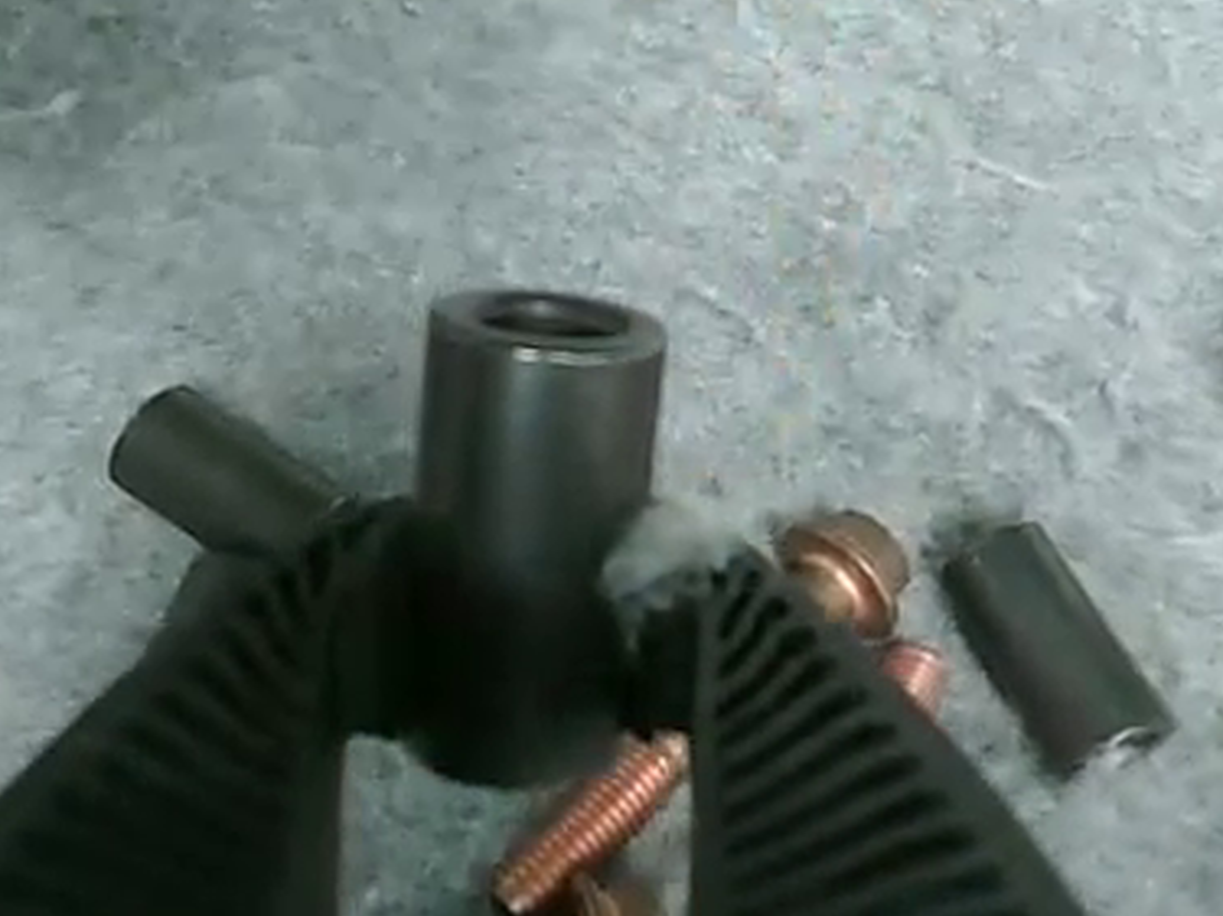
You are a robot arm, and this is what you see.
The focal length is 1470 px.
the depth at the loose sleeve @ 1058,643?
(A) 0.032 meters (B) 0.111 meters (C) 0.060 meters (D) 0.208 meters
D
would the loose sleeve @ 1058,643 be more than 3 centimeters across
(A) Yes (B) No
B
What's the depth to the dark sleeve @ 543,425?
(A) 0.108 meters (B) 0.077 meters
A
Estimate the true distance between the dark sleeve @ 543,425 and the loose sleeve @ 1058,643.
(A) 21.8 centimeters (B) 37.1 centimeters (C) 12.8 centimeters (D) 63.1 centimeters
C
